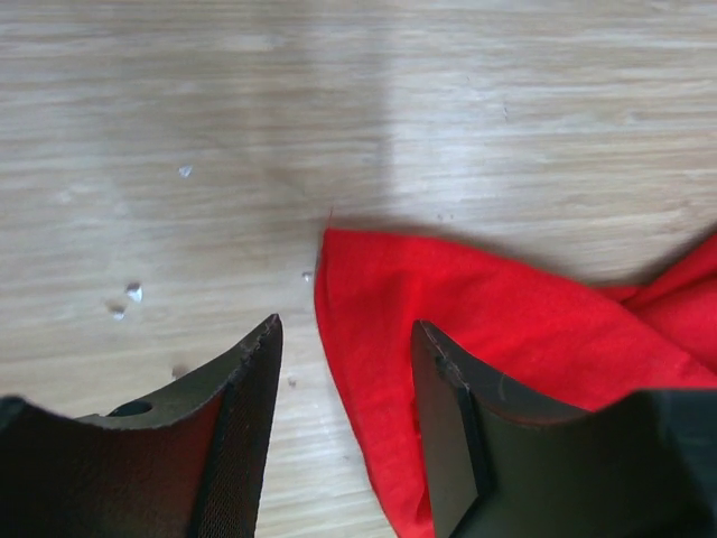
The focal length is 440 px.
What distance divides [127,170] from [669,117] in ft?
0.675

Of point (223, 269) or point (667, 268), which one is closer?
point (223, 269)

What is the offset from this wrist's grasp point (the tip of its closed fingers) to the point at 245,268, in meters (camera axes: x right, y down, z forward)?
(-0.040, -0.019, 0.019)

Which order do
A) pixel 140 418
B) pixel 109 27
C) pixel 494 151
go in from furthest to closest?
pixel 494 151, pixel 109 27, pixel 140 418

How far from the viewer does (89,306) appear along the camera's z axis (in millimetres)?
163

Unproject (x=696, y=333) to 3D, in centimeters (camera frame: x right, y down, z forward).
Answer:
(15.2, 2.8, 19.7)

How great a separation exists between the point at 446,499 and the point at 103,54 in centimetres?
15.1

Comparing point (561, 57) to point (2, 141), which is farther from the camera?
point (561, 57)

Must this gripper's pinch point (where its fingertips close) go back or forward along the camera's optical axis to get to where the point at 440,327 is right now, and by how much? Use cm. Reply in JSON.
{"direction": "forward", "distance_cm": 3.7}

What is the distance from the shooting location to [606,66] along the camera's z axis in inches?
6.31

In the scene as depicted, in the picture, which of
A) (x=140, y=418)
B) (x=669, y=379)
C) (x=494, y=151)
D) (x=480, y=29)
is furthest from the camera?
(x=669, y=379)

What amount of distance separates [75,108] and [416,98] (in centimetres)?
10.9

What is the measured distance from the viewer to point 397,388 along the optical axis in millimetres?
186

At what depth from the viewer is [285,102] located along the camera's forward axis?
14.5 cm

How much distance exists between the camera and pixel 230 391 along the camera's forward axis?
8.5cm

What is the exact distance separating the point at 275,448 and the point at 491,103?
18.2 centimetres

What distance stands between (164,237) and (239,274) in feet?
0.098

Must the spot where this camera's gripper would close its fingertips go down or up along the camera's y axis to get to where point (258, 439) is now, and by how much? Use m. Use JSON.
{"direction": "down", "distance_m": 0.023}

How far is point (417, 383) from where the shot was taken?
13.1 cm

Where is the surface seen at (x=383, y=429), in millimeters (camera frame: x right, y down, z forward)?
(11, 69, 191)

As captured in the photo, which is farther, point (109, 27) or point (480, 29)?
point (480, 29)

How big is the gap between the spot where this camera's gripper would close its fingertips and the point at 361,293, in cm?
2.7

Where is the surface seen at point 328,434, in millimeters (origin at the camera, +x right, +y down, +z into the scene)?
(-15, 81, 218)

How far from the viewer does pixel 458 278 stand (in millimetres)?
178

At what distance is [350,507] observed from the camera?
0.812 ft

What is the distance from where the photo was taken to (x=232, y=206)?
0.157 meters

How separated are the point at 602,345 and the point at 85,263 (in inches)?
8.30
